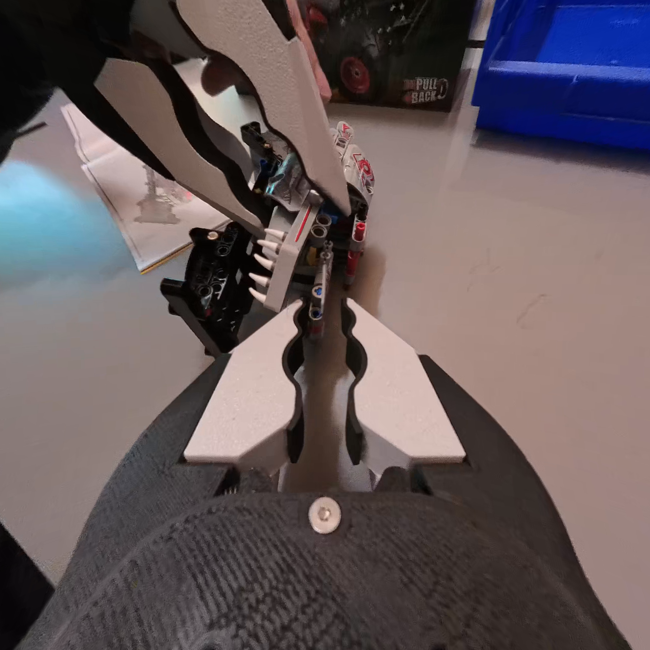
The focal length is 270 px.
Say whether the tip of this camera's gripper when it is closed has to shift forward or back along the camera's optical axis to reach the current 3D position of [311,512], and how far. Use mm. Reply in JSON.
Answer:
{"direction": "back", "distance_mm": 102}

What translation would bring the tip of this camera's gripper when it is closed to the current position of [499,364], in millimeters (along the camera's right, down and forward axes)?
(100, 37, 5)

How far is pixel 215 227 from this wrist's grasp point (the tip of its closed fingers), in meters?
0.150

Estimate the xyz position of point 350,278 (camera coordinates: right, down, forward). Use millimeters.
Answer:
(17, -31, 183)

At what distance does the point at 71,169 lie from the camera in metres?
0.318

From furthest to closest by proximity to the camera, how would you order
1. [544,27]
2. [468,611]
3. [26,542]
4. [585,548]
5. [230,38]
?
1. [544,27]
2. [26,542]
3. [585,548]
4. [230,38]
5. [468,611]

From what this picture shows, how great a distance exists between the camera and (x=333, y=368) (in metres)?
0.169

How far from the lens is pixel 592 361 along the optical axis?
151 mm

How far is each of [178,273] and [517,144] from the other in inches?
12.17

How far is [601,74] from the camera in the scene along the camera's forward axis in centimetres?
18.1

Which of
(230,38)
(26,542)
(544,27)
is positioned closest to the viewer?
(230,38)

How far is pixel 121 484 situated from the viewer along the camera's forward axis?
0.058 meters

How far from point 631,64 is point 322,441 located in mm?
444

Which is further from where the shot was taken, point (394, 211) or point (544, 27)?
point (544, 27)

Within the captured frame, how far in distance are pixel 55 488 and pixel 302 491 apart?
14.6cm

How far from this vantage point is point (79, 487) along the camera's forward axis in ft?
0.515

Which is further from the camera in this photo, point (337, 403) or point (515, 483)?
point (337, 403)

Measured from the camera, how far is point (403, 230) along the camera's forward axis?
0.693 feet

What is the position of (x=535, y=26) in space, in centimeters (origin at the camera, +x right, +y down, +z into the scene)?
(24.2, -34.4, 31.4)

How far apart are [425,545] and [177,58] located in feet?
2.006

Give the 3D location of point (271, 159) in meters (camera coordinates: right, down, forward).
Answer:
(-0.030, -0.092, 0.152)

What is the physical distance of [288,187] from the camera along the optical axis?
0.132 metres

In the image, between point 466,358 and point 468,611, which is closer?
point 468,611

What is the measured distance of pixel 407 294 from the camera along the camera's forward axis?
0.186 metres

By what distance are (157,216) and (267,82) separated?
0.209m

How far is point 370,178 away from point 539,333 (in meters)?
0.137

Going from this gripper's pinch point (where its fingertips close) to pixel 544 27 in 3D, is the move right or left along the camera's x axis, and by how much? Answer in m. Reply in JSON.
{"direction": "right", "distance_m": 0.250}
